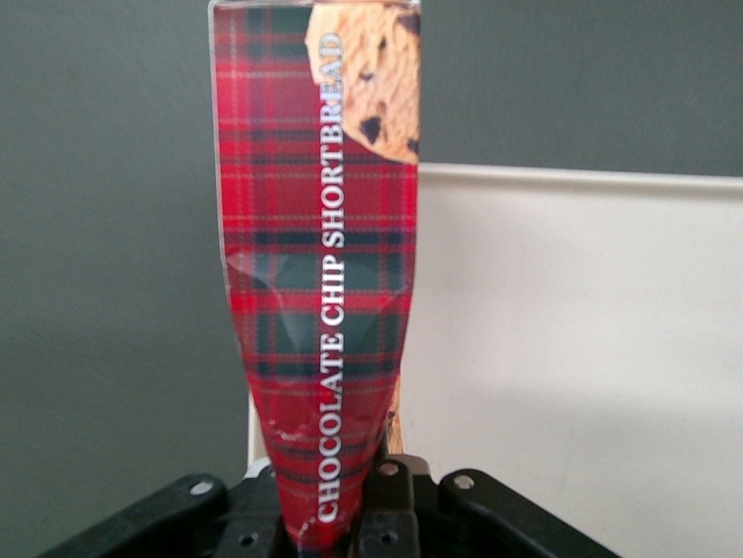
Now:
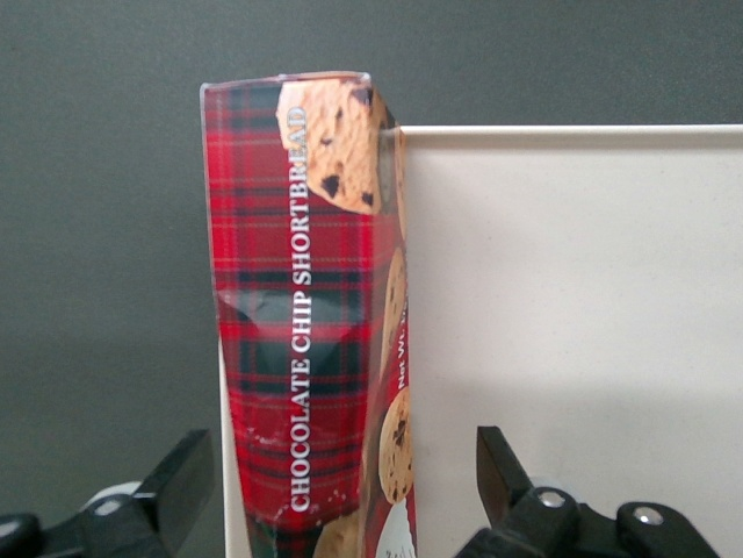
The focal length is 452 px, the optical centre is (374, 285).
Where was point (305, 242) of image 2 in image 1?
moved
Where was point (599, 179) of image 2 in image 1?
[611, 220]
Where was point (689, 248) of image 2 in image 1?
[690, 286]
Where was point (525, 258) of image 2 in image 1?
[540, 289]
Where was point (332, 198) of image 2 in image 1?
moved
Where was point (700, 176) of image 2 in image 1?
[703, 221]
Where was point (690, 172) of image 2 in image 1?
[694, 218]
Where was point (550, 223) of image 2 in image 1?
[564, 259]
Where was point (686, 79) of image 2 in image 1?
[694, 133]
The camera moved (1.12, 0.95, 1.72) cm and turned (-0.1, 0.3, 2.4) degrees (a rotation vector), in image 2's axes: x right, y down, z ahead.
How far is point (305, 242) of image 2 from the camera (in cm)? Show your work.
Same point in image 1: it moved, so can't triangulate
Estimated depth ≈ 11.2 cm
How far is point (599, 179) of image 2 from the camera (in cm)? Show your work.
Same point in image 1: (611, 220)
Lens distortion: small
Corrected for the turn = (611, 220) rotated by (0.1, -0.3, -2.4) degrees = (605, 210)
Parallax in y = 210 − 179 = 31 px
Pixels from centre = 210 − 285 = -75 px
Depth = (focal length × move down − pixels from centre × move ahead) / parallax = (452 × 0.95 − (-75) × 1.72) / 31 = (429.4 − (-129)) / 31 = 558.4 / 31 = 18.0 cm
